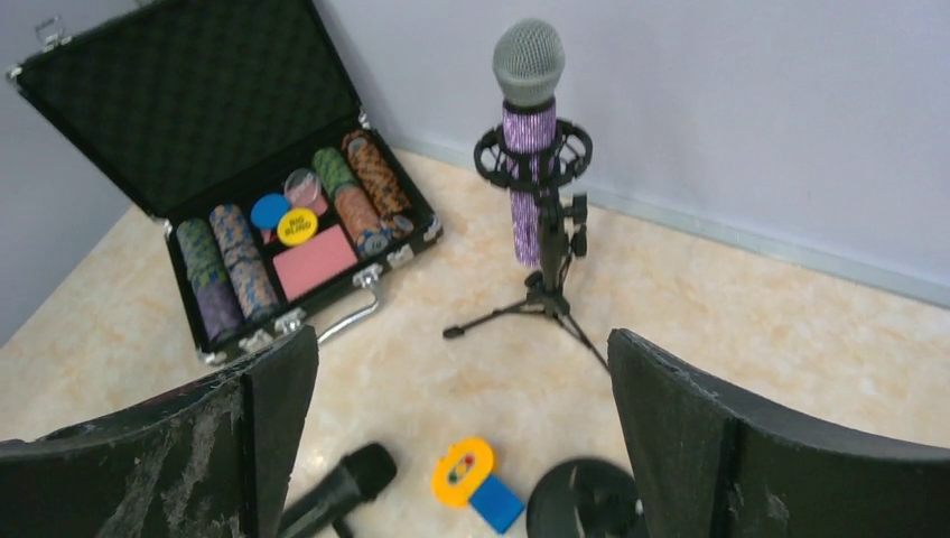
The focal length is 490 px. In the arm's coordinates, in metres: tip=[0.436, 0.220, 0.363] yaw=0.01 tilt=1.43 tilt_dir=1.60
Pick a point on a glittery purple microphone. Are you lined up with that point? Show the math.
Glittery purple microphone: pixel (528, 132)
Where the gripper would land if lowered straight down: (520, 494)
Error right in the picture: about 0.029 m
Error up in the picture: about 0.224 m
Picture right, in the arm's axes = (cos(yaw), sin(yaw)) = (cos(0.01), sin(0.01)) = (1.000, 0.010)
Picture up, in the arm's axes = (-sin(yaw), cos(yaw)) = (-0.010, 1.000)
Move = error right * picture right + error up * picture up = 0.029 * (1.000, 0.010) + 0.224 * (-0.010, 1.000) = (0.027, 0.224) m
Goal = tip + move = (0.436, 0.220) + (0.027, 0.224) = (0.463, 0.444) m
Length of the move = sqrt(0.027^2 + 0.224^2) = 0.226 m
Lined up (within 0.02 m)? 0.226 >= 0.02, so no
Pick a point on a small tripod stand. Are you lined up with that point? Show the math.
Small tripod stand: pixel (549, 286)
Where the gripper would land if lowered straight down: (520, 494)
Error right in the picture: about 0.040 m
Error up in the picture: about 0.162 m
Picture right, in the arm's axes = (cos(yaw), sin(yaw)) = (cos(0.01), sin(0.01)) = (1.000, 0.010)
Picture up, in the arm's axes = (-sin(yaw), cos(yaw)) = (-0.010, 1.000)
Move = error right * picture right + error up * picture up = 0.040 * (1.000, 0.010) + 0.162 * (-0.010, 1.000) = (0.038, 0.162) m
Goal = tip + move = (0.436, 0.220) + (0.038, 0.162) = (0.474, 0.382) m
Length of the move = sqrt(0.038^2 + 0.162^2) = 0.166 m
Lined up (within 0.02 m)? 0.166 >= 0.02, so no
